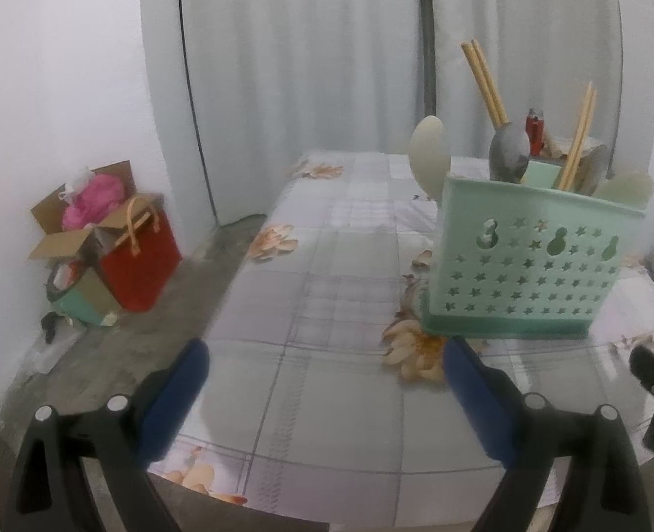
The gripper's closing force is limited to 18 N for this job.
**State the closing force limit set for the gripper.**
18 N

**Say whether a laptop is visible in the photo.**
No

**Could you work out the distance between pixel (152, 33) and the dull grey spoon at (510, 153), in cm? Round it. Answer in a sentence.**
The estimated distance from the dull grey spoon at (510, 153) to pixel (152, 33) is 121 cm.

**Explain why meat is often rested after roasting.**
Resting lets the juices settle back through the meat so that fewer run out when it is cut.

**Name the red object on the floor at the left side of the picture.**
It is a red bag with tan handles.

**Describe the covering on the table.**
A pale checked cloth with flowers

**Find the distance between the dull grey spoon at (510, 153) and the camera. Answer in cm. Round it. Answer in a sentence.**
Relative to the camera, the dull grey spoon at (510, 153) sits at a depth of 16 cm.

